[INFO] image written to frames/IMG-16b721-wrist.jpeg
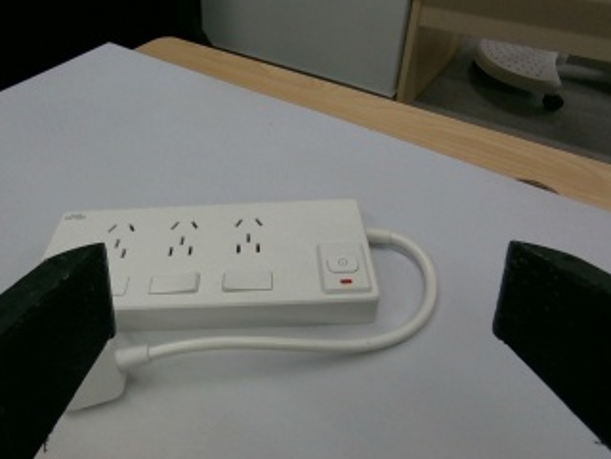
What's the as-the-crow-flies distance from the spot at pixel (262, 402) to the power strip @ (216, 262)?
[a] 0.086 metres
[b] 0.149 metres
a
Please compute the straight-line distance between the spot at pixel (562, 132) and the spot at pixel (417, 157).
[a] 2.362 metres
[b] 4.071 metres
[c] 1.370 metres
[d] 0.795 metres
c
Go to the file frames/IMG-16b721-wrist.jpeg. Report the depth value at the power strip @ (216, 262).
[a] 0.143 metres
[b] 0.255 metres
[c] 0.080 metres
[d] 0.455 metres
b
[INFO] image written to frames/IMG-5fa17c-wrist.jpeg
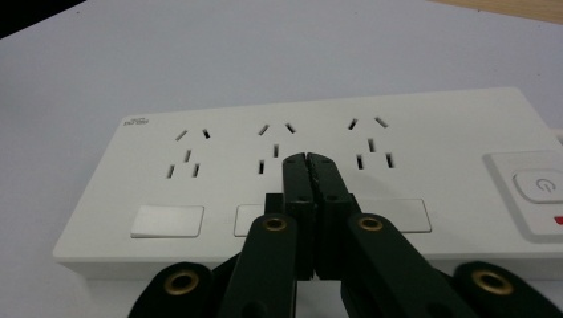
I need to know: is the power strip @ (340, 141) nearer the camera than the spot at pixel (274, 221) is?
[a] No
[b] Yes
a
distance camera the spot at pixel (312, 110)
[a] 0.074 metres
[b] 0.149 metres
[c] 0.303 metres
b
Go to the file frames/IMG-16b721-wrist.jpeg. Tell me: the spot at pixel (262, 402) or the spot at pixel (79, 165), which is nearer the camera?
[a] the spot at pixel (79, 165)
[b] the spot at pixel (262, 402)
b
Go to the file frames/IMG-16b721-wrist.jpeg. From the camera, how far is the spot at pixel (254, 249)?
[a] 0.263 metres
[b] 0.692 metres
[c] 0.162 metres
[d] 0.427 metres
a
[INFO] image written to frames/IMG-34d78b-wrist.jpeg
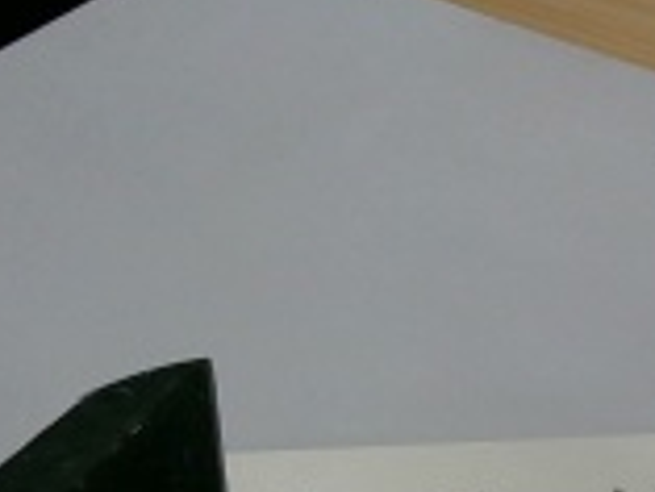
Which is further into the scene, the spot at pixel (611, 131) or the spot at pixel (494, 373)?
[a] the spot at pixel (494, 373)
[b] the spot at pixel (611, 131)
b
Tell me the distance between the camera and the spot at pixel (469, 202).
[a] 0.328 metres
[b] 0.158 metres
a
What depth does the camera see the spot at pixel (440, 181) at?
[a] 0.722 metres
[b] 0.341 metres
b
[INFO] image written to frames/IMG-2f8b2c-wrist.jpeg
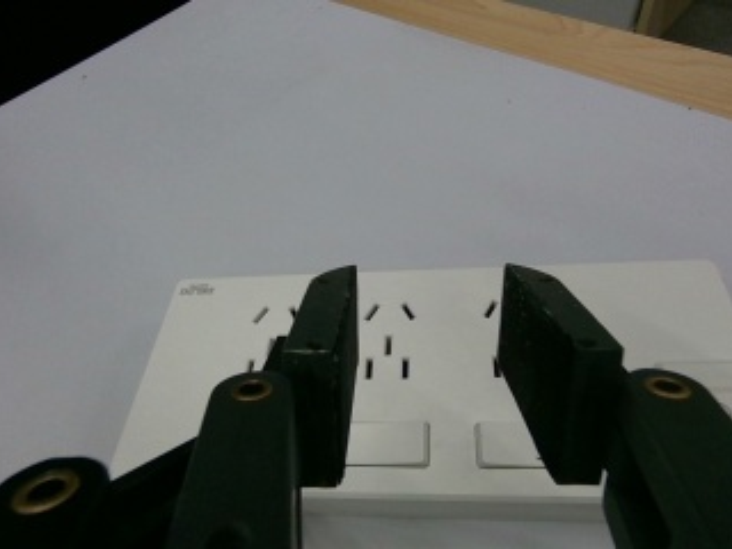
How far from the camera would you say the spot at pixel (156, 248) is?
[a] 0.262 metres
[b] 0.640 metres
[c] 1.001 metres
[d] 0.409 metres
a
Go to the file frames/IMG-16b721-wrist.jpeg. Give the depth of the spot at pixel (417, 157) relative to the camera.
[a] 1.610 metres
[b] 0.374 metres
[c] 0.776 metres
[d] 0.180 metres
b
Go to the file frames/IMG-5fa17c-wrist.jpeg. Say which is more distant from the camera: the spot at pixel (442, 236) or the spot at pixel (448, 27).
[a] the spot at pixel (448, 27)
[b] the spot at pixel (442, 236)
a
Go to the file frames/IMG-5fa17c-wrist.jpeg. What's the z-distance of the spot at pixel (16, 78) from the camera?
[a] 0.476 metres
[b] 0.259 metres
b
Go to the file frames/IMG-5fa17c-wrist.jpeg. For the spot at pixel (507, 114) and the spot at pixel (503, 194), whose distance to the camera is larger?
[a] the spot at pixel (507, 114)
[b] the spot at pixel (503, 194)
a
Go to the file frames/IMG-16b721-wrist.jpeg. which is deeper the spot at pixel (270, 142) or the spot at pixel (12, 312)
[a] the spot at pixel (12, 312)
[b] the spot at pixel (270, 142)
b
